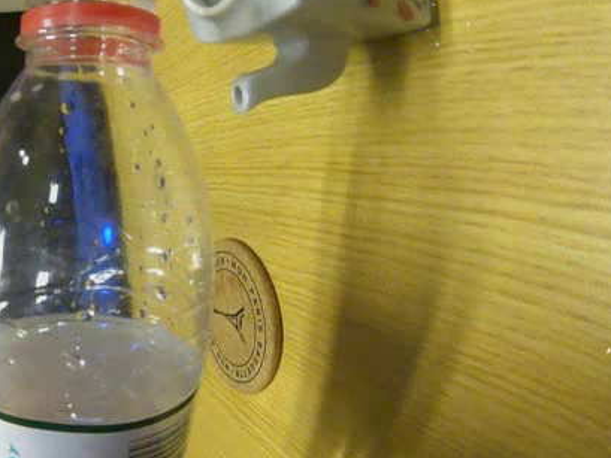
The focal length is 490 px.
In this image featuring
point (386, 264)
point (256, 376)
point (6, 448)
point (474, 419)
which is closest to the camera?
point (6, 448)

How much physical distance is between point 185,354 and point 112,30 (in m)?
0.08

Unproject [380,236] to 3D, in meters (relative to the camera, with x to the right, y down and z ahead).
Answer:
(0.034, 0.003, 0.211)

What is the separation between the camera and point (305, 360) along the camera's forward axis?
0.26 metres

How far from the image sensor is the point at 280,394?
0.930 feet

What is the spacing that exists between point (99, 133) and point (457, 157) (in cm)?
13.3

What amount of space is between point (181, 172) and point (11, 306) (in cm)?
4.4

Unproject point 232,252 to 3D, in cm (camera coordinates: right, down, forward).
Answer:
(-4.9, 1.8, 31.7)

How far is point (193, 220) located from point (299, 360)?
0.19 metres

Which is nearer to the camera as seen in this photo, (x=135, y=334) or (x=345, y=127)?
(x=135, y=334)

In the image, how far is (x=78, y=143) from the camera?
0.256 feet

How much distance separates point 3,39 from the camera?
0.50 metres

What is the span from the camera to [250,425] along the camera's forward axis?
0.32 m

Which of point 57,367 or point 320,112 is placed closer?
point 57,367

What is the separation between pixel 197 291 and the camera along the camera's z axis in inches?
3.70

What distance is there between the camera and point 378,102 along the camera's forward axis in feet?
0.66

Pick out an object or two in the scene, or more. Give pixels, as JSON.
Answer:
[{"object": "uncapped water bottle", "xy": [79, 297]}, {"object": "round cork coaster", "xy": [242, 315]}]

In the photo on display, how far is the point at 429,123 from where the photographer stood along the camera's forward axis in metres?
0.18
